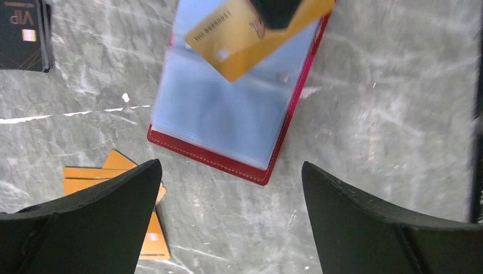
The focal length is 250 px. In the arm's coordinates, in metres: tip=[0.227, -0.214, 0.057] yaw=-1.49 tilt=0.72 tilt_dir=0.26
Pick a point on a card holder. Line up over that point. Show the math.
Card holder: pixel (220, 120)
Where the gripper would land: (240, 153)
Error right in the picture ≈ -0.015 m
Error up in the picture ≈ 0.024 m
Picture right, in the arm's axes = (cos(yaw), sin(yaw)) = (cos(-1.49), sin(-1.49)) = (0.081, -0.997)
Picture up, in the arm's axes = (-sin(yaw), cos(yaw)) = (0.997, 0.081)
Move = error right · picture right + error up · picture up = -0.015 · (0.081, -0.997) + 0.024 · (0.997, 0.081) = (0.023, 0.017) m
Goal = tip + move = (0.227, -0.214) + (0.023, 0.017) = (0.250, -0.197) m
Length of the move = √(0.023² + 0.017²) = 0.029 m
Lined up before the move (within 0.02 m)? 0.029 ≥ 0.02, so no
